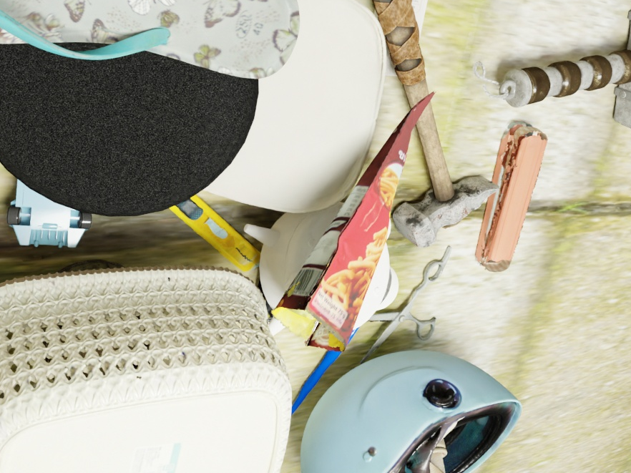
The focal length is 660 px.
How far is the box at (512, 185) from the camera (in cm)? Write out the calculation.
Edges: (528, 123), (490, 270)
True size ≈ 17.8 cm
Size in pixels = √((528 − 490)² + (270 − 123)²) = 152 px
Depth = focal length × true size / size in pixels = 660 × 17.8 / 152 = 77.3 cm
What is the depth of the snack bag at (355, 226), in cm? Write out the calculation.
Edges: (431, 94), (280, 322)
True size ≈ 22.8 cm
Size in pixels = √((431 − 280)² + (322 − 94)²) = 273 px
Depth = focal length × true size / size in pixels = 660 × 22.8 / 273 = 55.1 cm
